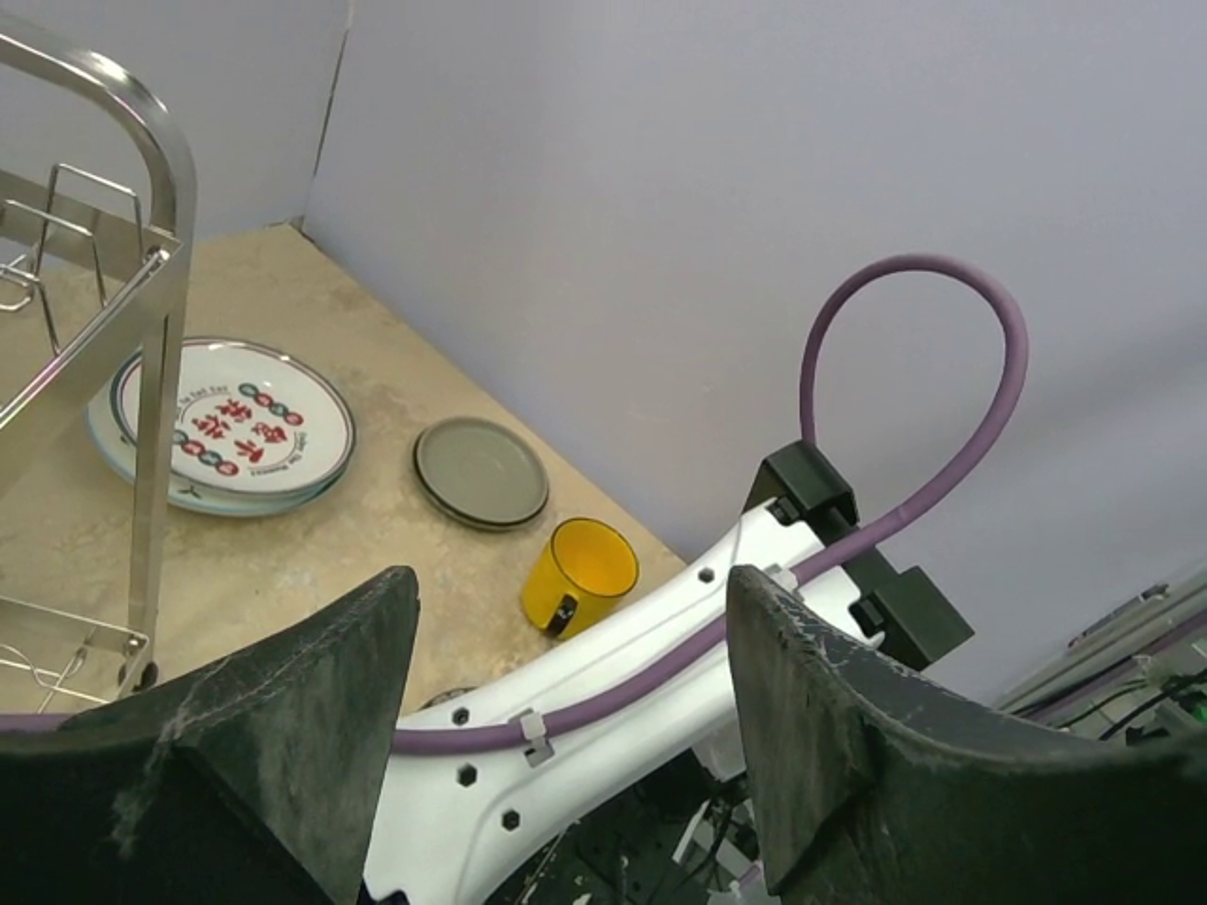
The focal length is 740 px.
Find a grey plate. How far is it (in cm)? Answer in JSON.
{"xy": [483, 476], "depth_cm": 77.9}
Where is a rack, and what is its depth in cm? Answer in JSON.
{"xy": [132, 255], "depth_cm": 28.7}
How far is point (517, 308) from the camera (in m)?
0.87
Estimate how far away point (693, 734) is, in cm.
23.3
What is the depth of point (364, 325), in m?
0.88
